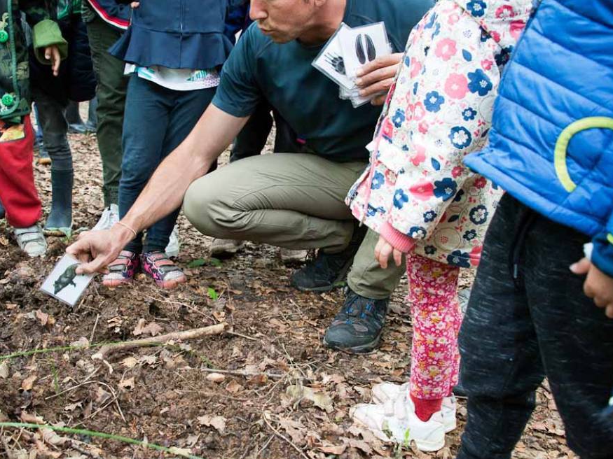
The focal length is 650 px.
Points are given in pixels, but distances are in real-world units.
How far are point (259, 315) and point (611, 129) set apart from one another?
2100 mm

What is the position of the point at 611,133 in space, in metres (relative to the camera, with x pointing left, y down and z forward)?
(-0.59, -0.19, 1.28)

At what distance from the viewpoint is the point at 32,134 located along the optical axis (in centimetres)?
351

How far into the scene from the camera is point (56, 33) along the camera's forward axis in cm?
341

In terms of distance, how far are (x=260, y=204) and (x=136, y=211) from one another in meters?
0.73

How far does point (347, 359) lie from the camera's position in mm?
2892

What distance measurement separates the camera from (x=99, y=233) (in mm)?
2398

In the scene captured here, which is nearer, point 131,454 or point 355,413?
point 131,454

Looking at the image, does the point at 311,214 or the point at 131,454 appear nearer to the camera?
the point at 131,454

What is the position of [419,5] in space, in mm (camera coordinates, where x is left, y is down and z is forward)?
(-485, -970, 2819)

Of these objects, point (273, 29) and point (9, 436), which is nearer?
point (9, 436)

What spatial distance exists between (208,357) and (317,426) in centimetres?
57

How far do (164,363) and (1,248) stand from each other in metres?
1.50

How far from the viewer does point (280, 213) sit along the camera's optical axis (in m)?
3.22

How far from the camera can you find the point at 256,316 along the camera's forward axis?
310cm

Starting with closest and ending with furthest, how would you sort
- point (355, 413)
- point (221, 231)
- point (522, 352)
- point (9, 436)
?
1. point (522, 352)
2. point (9, 436)
3. point (355, 413)
4. point (221, 231)

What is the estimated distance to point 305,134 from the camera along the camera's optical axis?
3.16m

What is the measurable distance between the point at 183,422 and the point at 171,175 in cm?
107

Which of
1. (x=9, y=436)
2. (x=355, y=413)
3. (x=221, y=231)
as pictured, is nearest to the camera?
(x=9, y=436)

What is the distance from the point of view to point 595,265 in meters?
1.27

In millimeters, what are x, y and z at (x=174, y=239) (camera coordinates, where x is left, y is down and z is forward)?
(780, 60, 3780)

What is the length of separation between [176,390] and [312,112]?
54.7 inches

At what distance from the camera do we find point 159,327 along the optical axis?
286 cm
